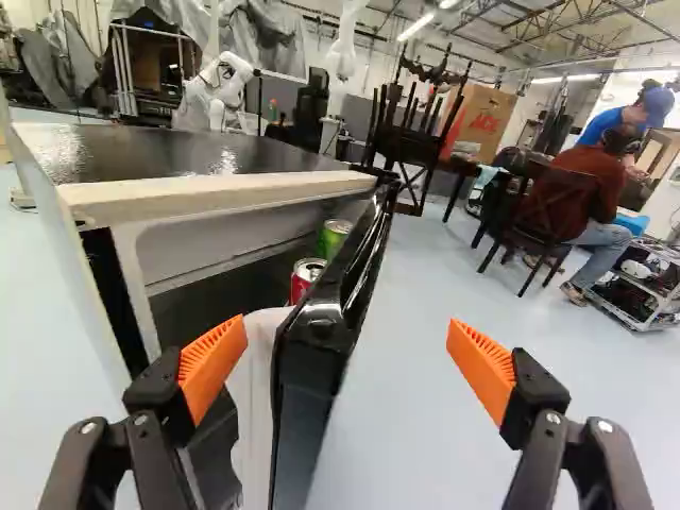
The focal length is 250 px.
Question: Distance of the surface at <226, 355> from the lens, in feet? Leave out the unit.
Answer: 0.5

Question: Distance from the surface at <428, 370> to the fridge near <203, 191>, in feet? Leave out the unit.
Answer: 3.8

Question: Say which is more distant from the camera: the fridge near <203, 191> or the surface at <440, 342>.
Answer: surface at <440, 342>

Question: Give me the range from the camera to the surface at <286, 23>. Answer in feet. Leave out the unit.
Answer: 10.1

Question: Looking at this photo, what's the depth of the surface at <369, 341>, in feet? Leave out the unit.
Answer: 3.9

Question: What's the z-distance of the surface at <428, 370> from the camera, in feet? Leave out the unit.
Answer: 3.7

